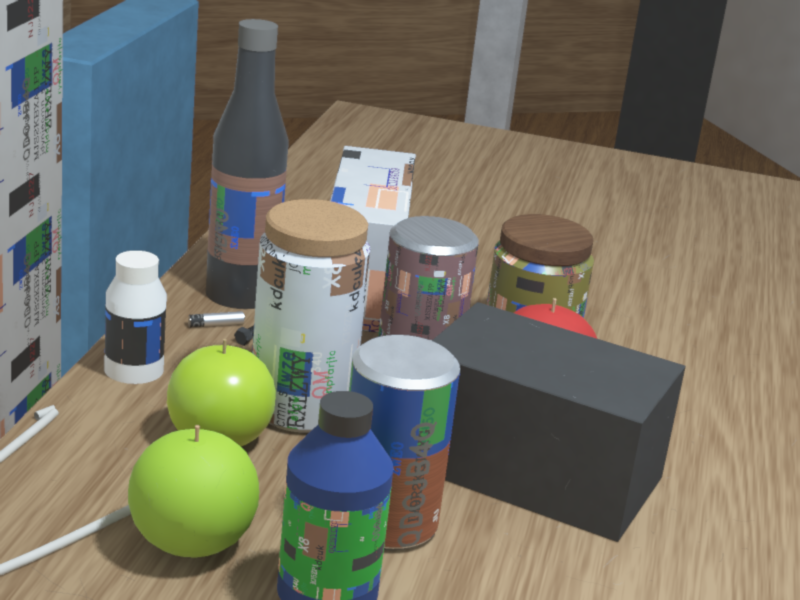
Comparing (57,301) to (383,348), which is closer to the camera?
(383,348)

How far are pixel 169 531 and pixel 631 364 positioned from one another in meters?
0.331

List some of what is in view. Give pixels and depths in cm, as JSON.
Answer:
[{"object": "can", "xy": [410, 426], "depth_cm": 86.9}, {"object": "bottle", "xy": [245, 169], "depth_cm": 114.5}]

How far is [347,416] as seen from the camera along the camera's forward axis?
2.632 feet

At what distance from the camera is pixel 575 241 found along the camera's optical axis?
3.723 ft

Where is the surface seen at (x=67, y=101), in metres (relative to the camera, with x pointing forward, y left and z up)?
(2.103, 0.481, 0.287)

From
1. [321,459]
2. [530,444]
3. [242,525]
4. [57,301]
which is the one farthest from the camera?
[57,301]

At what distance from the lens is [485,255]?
135.2cm

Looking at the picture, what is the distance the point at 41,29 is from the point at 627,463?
1077mm

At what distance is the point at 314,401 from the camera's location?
1.013 meters

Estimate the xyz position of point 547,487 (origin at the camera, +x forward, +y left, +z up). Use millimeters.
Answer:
(955, -97, -123)

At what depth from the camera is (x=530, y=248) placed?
3.673 feet

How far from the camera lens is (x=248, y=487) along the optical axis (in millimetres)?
865

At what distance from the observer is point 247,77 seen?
1129 mm

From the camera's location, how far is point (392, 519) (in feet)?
2.944

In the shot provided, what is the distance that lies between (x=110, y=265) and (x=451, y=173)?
2.985 ft

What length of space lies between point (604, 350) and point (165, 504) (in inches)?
12.76

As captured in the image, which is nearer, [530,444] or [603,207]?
[530,444]
